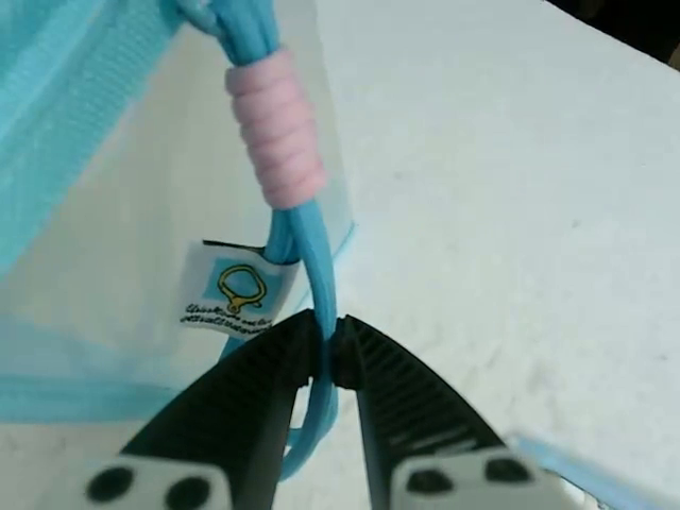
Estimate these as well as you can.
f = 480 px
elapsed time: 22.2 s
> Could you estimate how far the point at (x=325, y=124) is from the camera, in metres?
0.310 m
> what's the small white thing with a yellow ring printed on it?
a tag
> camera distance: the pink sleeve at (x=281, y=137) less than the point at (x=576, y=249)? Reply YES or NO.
YES
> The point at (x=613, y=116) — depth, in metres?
0.321 m
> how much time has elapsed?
22.2 s
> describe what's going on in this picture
a gripper with two dark fingers is closed around a loop of blue cord. the cord has a pink coiled wrap on it and hangs by a see-through item with light blue trim and a small printed tag. it's all over a pale, slightly marked surface.
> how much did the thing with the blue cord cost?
can't tell from the photo
